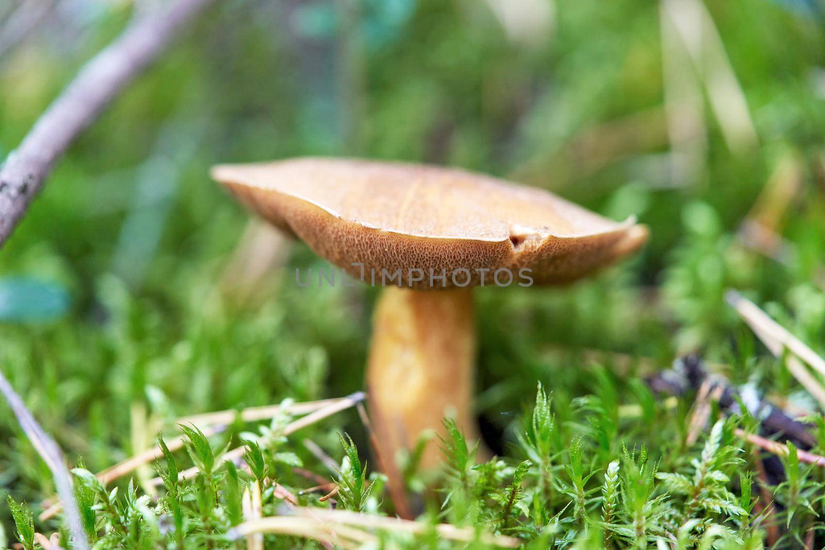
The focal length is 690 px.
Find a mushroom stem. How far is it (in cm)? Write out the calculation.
Location: (421, 368)
Endpoints: (421, 467), (429, 291)
Size in the image = √((429 - 421)² + (467 - 291)²) = 176 px
Physical size ≈ 2.9 cm
Distance = focal length · physical size / size in the image = 690 · 2.9 / 176 = 11.4 cm
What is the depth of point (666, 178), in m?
0.155
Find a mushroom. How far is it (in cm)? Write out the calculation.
Location: (427, 266)
Endpoints: (212, 174), (581, 276)
Size in the image = √((581 - 212)² + (276 - 174)²) = 383 px
Physical size ≈ 5.4 cm
Distance = focal length · physical size / size in the image = 690 · 5.4 / 383 = 9.7 cm
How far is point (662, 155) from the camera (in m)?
0.159
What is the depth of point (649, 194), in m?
0.156
